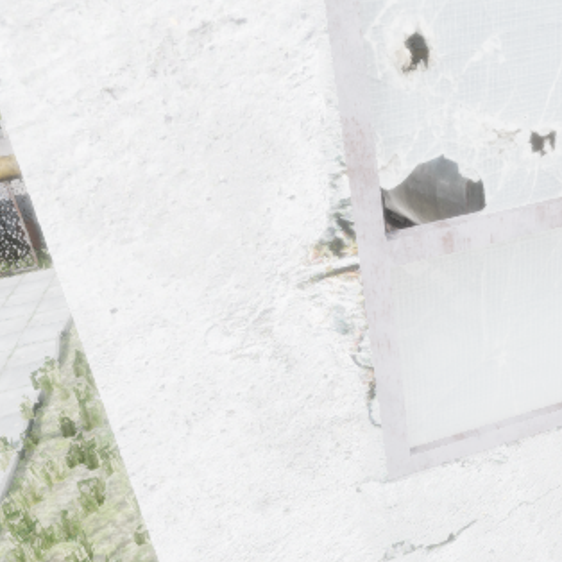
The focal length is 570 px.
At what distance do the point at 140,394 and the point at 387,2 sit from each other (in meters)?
20.2

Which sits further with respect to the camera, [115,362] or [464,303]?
[464,303]

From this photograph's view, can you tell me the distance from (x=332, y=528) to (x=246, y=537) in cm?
45

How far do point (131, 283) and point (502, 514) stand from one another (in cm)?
243

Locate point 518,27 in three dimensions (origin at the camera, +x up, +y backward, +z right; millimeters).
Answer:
(9277, -20571, 8795)

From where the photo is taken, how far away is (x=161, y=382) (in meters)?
2.51

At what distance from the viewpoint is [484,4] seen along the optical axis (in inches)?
791

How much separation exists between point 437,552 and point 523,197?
26.4ft

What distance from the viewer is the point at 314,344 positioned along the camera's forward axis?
2.59 meters

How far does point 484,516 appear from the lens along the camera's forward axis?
3143 millimetres

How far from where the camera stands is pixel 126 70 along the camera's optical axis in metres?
2.10

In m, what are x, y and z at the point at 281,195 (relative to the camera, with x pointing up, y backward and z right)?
(0.34, -2.35, 0.02)

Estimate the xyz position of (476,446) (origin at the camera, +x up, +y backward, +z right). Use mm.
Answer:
(-904, -3015, 1078)

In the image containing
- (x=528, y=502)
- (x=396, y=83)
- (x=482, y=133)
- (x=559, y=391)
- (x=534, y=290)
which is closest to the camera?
(x=528, y=502)

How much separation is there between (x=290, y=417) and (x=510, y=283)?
9500 mm

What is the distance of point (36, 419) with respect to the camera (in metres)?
9.76

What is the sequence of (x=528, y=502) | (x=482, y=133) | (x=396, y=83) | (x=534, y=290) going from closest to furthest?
(x=528, y=502) < (x=482, y=133) < (x=534, y=290) < (x=396, y=83)

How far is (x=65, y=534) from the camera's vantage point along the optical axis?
22.5 ft

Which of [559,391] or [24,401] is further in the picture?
[24,401]

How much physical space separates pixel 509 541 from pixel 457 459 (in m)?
0.74

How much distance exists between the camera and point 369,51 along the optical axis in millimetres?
19912

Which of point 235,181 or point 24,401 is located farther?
point 24,401

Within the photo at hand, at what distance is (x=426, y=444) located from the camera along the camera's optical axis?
3.00 meters
